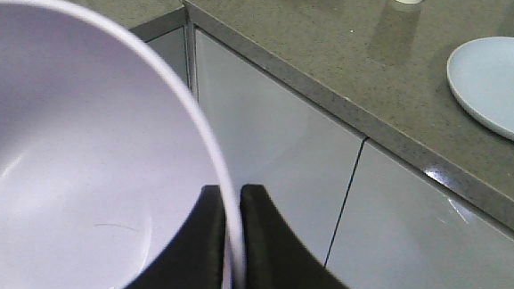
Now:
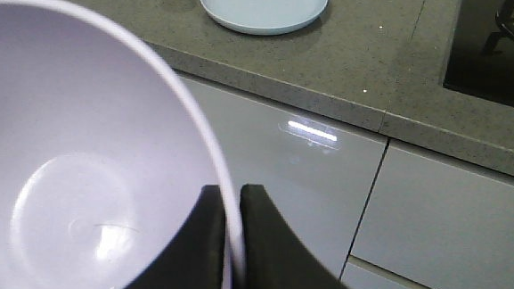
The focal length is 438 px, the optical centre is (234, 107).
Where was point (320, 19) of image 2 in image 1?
out of view
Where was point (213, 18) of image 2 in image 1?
[461, 104]
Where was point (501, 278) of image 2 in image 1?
out of view
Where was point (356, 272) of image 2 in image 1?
out of view
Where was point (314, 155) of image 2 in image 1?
out of view
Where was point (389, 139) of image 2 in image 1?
out of view
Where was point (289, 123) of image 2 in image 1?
out of view
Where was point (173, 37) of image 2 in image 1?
[403, 116]
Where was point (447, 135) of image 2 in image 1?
out of view
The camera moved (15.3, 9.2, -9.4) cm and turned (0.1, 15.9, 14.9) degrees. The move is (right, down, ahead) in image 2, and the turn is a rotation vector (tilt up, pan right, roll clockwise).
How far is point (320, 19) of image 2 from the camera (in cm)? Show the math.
In image 1: out of view, so can't triangulate
Depth ≈ 75.8 cm
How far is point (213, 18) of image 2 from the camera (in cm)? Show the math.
In image 1: (461, 104)
Lens distortion: small
With the camera's turn undone = (461, 104) rotated by (-0.1, -15.9, -14.9) degrees = (317, 67)
Parallax in x = 317 - 213 = 104 px
Pixels from centre = 317 - 234 = 83 px
Depth = (focal length × move right - pixels from centre × move ahead) / parallax = (438 × 15.3 - 83 × (-9.4)) / 104 = (6701.4 - (-780.2)) / 104 = 7481.6 / 104 = 71.9 cm
